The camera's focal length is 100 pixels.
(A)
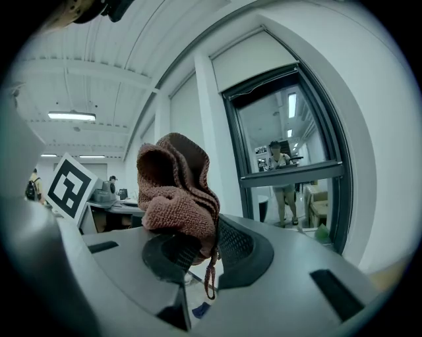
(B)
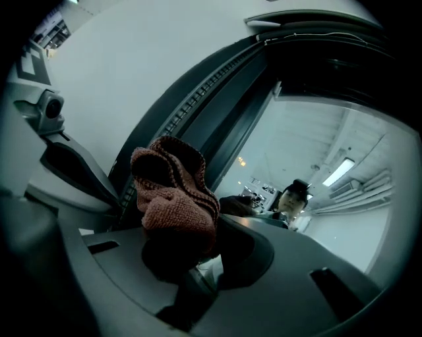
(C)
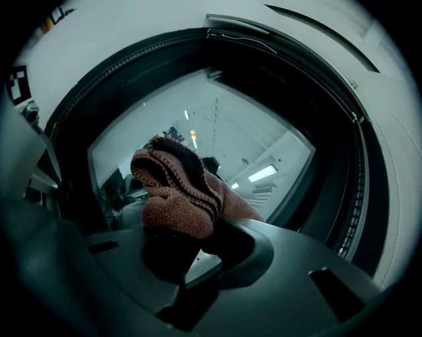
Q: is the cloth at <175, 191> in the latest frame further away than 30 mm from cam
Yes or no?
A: Yes
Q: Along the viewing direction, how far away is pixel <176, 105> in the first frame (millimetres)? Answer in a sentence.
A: Looking through the camera, pixel <176, 105> in the first frame is about 1324 mm away.
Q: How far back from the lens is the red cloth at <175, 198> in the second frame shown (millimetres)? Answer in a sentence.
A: The distance from the camera to the red cloth at <175, 198> in the second frame shown is 62 mm.
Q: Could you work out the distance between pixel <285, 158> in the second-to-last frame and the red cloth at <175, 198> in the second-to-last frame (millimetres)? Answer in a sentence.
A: The straight-line distance between pixel <285, 158> in the second-to-last frame and the red cloth at <175, 198> in the second-to-last frame is 3164 mm.
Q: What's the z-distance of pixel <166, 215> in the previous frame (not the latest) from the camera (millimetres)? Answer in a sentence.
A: Pixel <166, 215> in the previous frame (not the latest) appears at a camera distance of 53 mm.
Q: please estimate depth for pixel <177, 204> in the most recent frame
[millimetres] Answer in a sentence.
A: The camera depth at pixel <177, 204> in the most recent frame is 66 mm.
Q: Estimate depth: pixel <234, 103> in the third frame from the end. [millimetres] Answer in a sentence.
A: From the lens, pixel <234, 103> in the third frame from the end is about 907 mm away.
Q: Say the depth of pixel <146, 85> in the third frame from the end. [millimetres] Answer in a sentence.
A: Along the camera's viewing axis, pixel <146, 85> in the third frame from the end is 1194 mm out.
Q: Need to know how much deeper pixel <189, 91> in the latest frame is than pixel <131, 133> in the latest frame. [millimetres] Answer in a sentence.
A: Pixel <189, 91> in the latest frame is more remote from the camera than pixel <131, 133> in the latest frame by 70 mm.
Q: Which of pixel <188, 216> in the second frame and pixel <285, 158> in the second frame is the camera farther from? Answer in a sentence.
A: Measured from the camera, the farther of pixel <188, 216> in the second frame and pixel <285, 158> in the second frame is pixel <285, 158> in the second frame.
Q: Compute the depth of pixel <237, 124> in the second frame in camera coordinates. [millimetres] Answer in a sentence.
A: As far as I can tell, pixel <237, 124> in the second frame is 248 mm from the camera.
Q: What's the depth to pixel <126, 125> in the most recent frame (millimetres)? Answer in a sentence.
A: Relative to the camera, pixel <126, 125> in the most recent frame sits at a depth of 381 mm.
